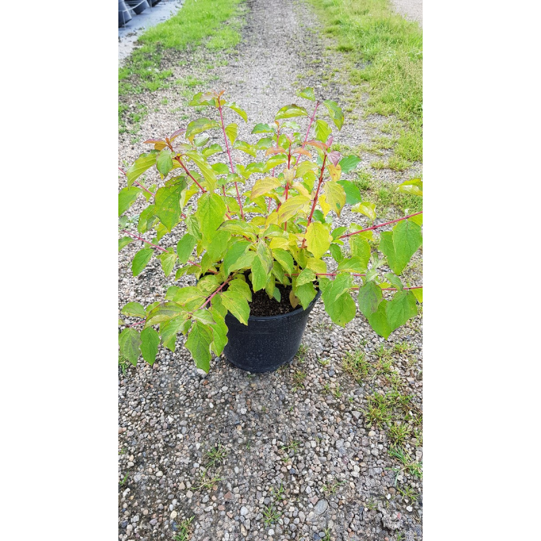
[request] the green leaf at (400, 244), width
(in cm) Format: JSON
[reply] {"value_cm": 6.9}
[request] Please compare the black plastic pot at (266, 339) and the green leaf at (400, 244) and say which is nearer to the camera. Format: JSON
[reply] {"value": "green leaf"}
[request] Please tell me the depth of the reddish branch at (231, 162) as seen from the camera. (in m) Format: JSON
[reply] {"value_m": 1.149}
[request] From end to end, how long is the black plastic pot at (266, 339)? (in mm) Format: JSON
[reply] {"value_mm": 297}
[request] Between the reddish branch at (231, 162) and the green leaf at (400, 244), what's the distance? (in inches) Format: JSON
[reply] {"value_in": 19.3}
